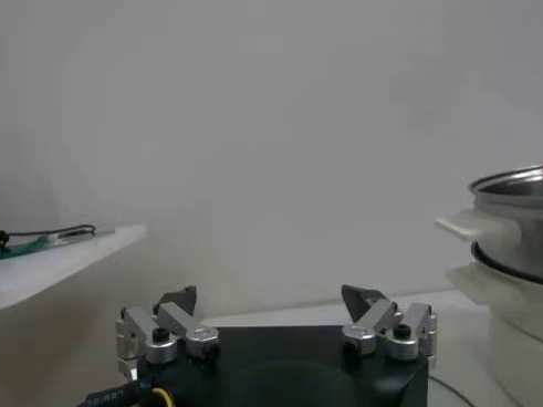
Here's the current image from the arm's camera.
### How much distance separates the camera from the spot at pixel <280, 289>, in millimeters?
About 705 mm.

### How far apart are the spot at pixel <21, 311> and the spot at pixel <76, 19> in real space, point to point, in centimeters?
About 61.5 cm.

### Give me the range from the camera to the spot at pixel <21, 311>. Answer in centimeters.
About 75.1 cm.

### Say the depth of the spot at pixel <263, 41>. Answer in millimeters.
About 652 mm.

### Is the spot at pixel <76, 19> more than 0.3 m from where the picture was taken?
Yep.

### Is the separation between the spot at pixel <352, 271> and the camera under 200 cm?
Yep.

